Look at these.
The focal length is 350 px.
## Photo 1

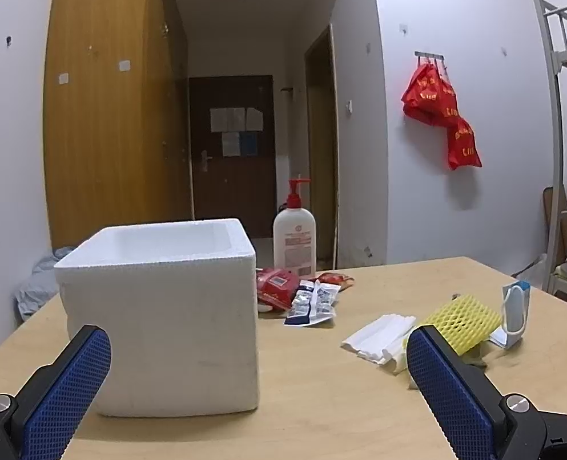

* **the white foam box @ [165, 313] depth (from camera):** 27 cm.
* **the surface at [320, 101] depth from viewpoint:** 304 cm.
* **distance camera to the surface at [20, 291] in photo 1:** 122 cm.
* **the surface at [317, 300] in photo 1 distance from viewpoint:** 54 cm.
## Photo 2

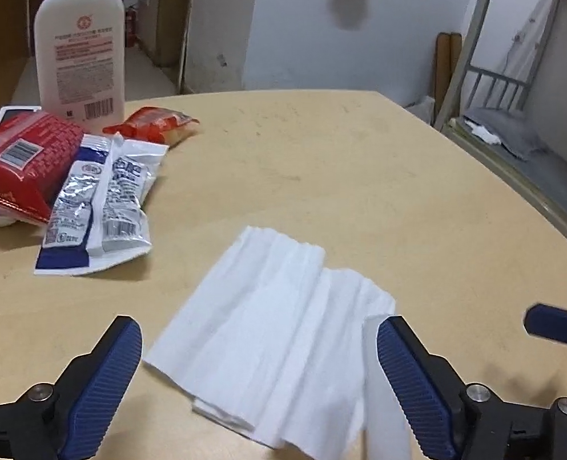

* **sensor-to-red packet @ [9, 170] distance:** 16 cm.
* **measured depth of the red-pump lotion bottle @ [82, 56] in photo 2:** 23 cm.
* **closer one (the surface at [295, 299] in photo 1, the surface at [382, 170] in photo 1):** The surface at [295, 299] in photo 1.
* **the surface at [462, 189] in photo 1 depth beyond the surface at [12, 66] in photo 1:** 75 cm.
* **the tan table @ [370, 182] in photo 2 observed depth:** 32 cm.
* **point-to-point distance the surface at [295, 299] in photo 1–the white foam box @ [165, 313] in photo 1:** 30 cm.
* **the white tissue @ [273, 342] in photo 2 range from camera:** 17 cm.
